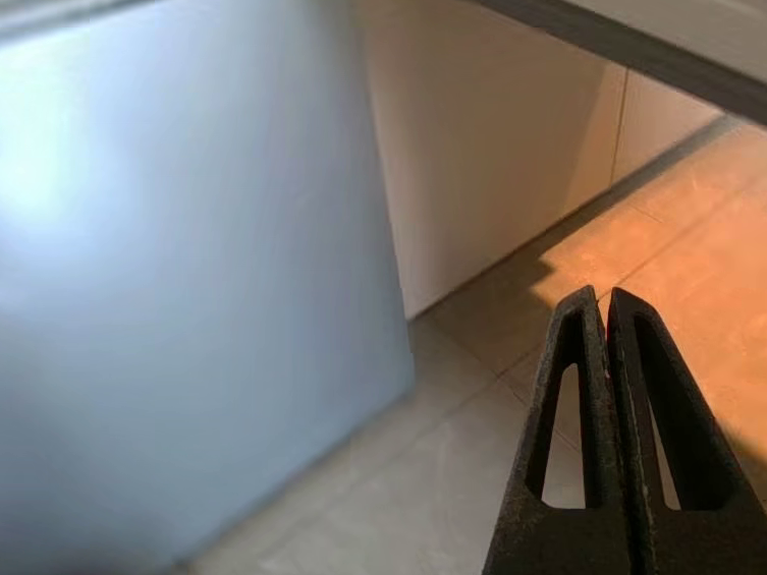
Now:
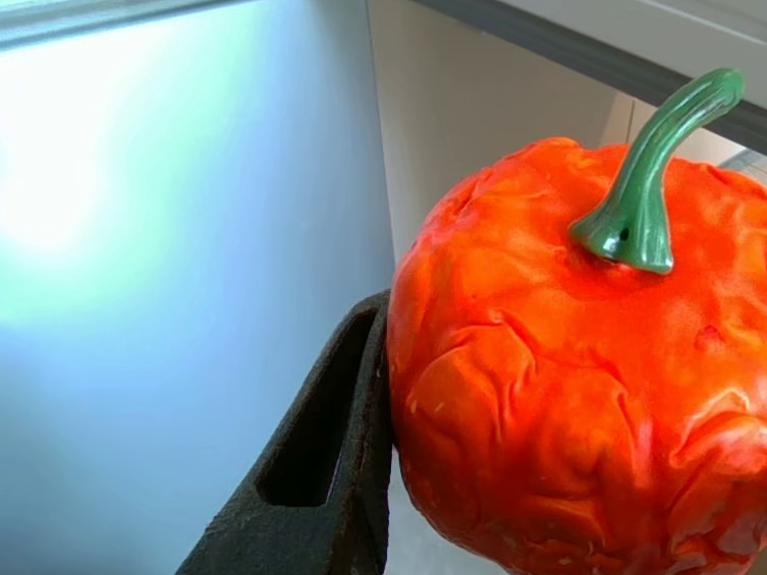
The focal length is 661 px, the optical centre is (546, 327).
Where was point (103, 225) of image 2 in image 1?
[98, 211]
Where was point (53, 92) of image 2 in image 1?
[38, 79]
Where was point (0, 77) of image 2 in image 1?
out of view
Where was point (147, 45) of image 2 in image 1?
[129, 26]
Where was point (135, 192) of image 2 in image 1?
[129, 177]
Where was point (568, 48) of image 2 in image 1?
[560, 19]
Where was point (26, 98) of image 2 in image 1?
[11, 86]
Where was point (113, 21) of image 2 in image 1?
[93, 3]
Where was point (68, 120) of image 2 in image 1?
[55, 107]
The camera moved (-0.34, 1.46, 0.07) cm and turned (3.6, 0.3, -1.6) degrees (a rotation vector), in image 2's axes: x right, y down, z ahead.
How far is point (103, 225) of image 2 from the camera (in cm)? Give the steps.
In image 1: (98, 211)
Lens distortion: small
Corrected for the turn = (98, 211) rotated by (-3.6, -0.3, 1.6) degrees = (100, 241)
Parallax in y = 241 - 225 = 16 px
Pixels from centre = 241 - 327 = -86 px
Depth = (focal length · move down - pixels from centre · move ahead) / parallax = (661 · 1.46 - (-86) · 0.07) / 16 = (965.06 - (-6.02)) / 16 = 971.08 / 16 = 60.7 cm
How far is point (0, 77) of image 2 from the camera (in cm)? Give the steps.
In image 1: out of view, so can't triangulate
Depth ≈ 50.5 cm
